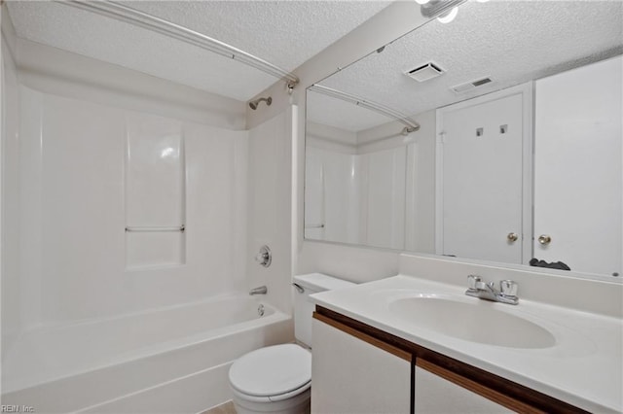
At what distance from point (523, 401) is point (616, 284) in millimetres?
560

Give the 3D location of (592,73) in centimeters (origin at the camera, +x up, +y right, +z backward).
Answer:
(43, 89, -88)

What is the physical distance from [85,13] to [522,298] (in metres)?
2.50

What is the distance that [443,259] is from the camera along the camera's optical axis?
1.17 m

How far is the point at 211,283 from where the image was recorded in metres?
2.50

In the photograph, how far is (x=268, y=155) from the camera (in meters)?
2.39

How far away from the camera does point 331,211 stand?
1.84 m

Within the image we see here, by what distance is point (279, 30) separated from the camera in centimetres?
165

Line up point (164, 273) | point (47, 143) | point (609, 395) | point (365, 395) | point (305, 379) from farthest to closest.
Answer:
point (164, 273), point (47, 143), point (305, 379), point (365, 395), point (609, 395)

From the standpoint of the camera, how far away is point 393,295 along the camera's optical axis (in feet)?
3.41

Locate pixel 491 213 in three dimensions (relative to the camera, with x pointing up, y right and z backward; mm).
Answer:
(-25, 714, -1101)

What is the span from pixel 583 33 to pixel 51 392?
2488 mm

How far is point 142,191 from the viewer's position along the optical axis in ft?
7.21

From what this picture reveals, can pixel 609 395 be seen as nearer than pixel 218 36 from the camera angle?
Yes

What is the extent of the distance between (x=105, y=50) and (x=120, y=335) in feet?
6.61

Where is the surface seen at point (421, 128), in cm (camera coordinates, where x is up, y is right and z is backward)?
(38, 53, -134)

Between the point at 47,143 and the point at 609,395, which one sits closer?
the point at 609,395

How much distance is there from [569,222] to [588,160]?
202 mm

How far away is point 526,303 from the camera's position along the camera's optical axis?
93 centimetres

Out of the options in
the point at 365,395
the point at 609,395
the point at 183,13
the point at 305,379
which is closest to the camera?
the point at 609,395

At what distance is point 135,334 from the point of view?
6.79 feet

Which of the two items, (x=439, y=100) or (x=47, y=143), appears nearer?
(x=439, y=100)

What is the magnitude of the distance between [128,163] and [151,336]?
4.39 feet
